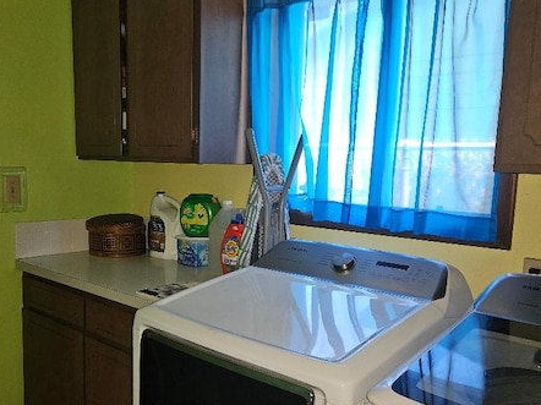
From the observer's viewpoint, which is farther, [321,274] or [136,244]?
[136,244]

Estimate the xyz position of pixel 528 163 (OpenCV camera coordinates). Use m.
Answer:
(0.58, -0.09, 1.18)

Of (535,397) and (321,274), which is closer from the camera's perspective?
(535,397)

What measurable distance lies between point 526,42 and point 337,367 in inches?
32.8

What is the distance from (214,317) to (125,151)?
1234 millimetres

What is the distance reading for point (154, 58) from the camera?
203cm

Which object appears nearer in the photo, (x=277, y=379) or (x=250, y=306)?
(x=277, y=379)

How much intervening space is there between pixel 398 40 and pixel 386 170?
42cm

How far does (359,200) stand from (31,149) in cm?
147

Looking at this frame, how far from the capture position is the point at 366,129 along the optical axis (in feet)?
5.81

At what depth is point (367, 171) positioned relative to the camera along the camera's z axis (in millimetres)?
1777

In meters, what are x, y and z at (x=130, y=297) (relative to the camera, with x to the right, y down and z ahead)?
(-0.48, 0.33, 1.66)

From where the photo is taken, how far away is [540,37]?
3.77ft

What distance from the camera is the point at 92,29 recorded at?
2230mm

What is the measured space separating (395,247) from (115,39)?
144 cm

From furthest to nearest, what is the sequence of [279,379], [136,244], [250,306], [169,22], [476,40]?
[136,244]
[169,22]
[476,40]
[250,306]
[279,379]

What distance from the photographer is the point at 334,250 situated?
4.94 ft

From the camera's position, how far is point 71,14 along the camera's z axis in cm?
232

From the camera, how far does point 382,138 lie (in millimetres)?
1709

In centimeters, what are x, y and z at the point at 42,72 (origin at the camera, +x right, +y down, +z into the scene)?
(-103, -58, 223)

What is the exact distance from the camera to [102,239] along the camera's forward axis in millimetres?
2282

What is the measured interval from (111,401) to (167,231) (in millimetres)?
788

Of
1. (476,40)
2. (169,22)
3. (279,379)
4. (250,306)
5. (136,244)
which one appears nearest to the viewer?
(279,379)
